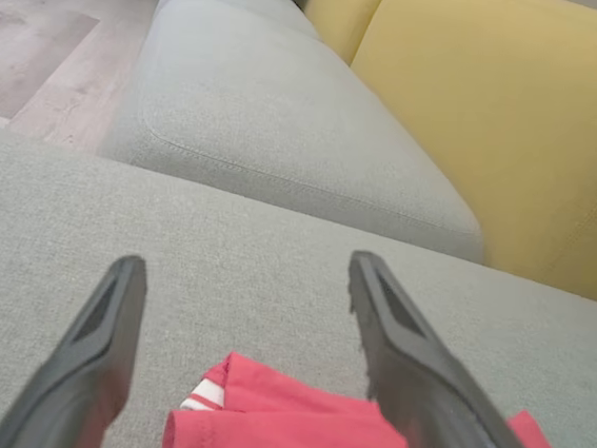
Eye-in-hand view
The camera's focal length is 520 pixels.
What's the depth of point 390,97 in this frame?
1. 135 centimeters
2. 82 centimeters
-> 1
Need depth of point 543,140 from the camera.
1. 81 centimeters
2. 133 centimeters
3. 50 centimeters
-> 1
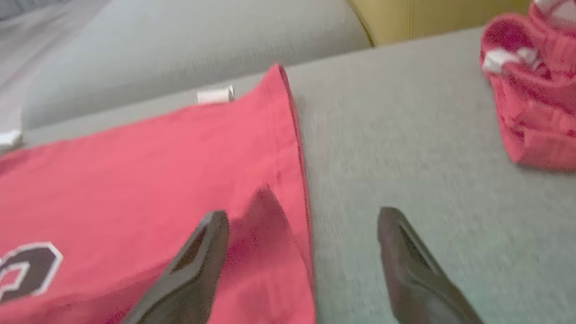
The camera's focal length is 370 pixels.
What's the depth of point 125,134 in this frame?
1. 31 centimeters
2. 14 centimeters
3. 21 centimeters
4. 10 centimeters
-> 1
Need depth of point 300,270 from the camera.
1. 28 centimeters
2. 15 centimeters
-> 2
